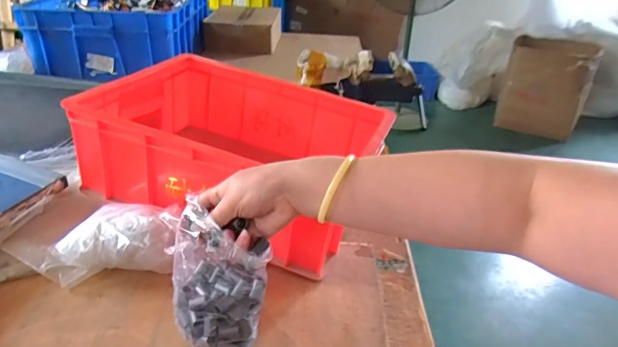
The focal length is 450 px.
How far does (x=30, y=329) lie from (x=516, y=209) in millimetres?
510

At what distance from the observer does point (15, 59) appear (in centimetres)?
118.0

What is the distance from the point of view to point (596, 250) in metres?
0.30

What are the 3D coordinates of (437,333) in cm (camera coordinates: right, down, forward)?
(42.2, 52.6, 147.9)

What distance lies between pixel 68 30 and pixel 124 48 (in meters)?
0.14

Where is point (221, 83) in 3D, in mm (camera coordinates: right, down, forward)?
(-157, -162, 813)

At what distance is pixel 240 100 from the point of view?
0.82 metres

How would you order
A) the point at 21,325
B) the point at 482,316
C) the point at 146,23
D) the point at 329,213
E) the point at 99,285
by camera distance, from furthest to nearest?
1. the point at 482,316
2. the point at 146,23
3. the point at 99,285
4. the point at 21,325
5. the point at 329,213

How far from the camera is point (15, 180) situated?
25.16 inches

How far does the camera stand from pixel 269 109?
0.80 metres

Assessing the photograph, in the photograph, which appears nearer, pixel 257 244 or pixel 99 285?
pixel 257 244

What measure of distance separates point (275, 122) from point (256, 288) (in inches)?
15.97

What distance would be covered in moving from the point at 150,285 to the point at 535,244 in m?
0.44

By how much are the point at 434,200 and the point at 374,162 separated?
0.07 metres

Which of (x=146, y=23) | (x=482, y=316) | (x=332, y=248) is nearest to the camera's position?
(x=332, y=248)

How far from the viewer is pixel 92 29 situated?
1.17 metres

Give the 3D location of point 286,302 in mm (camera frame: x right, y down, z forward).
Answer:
(-27, 158, 553)

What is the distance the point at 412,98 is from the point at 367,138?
366 millimetres

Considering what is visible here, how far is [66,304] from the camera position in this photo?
20.68 inches

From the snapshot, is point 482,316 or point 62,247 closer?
point 62,247

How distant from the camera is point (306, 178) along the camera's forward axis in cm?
41.7

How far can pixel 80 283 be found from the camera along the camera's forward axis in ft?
1.81
